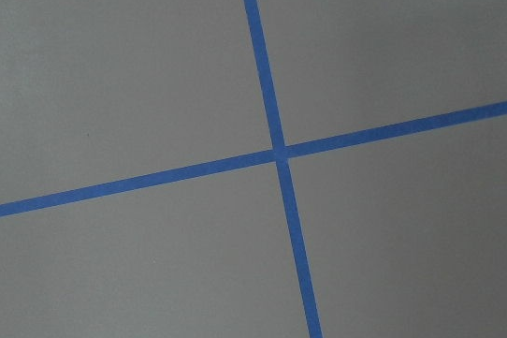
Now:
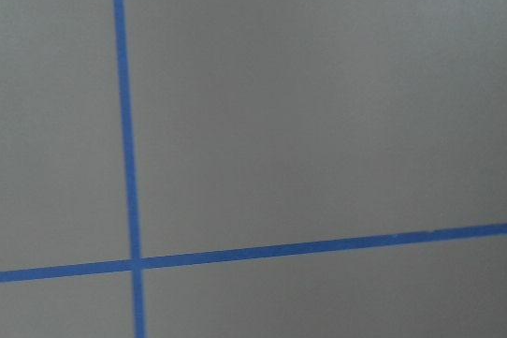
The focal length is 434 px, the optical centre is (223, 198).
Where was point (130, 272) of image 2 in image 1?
[275, 164]
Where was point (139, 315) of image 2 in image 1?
[290, 209]
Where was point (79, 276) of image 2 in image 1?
[217, 174]
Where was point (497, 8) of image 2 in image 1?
out of view
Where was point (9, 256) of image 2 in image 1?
[136, 160]
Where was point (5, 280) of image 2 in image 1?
[134, 187]
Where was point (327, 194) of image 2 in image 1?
[502, 46]
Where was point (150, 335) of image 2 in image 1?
[304, 231]
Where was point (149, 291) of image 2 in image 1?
[298, 182]
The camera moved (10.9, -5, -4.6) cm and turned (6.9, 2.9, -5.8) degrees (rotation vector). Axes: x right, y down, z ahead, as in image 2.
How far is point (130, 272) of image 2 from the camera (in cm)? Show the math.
Match in image 1: (275, 164)
Lens distortion: small
Corrected for the turn = (275, 164) rotated by (-6.9, -2.9, 5.8) degrees = (253, 221)
Parallax in x = 253 - 130 = 123 px
Pixels from centre = 253 - 223 = 30 px
Depth = (focal length * move right - pixels from centre * move ahead) / parallax = (434 * 10.9 - 30 * (-4.6)) / 123 = (4730.6 - (-138)) / 123 = 4868.6 / 123 = 39.6 cm
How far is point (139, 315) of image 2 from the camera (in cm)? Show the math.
Match in image 1: (290, 209)
Lens distortion: small
Corrected for the turn = (290, 209) rotated by (-6.9, -2.9, 5.8) degrees = (264, 267)
Parallax in x = 264 - 139 = 125 px
Pixels from centre = 264 - 223 = 41 px
Depth = (focal length * move right - pixels from centre * move ahead) / parallax = (434 * 10.9 - 41 * (-4.6)) / 125 = (4730.6 - (-188.6)) / 125 = 4919.2 / 125 = 39.4 cm
